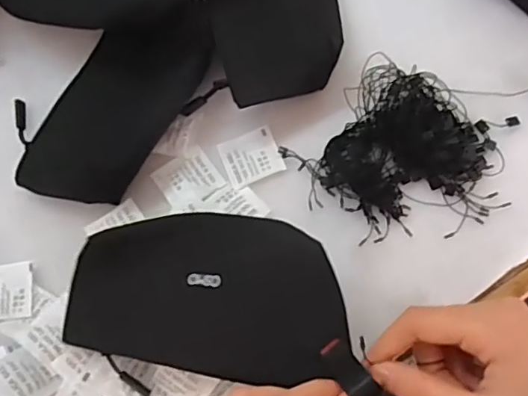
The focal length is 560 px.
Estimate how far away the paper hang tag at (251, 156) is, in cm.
41.6
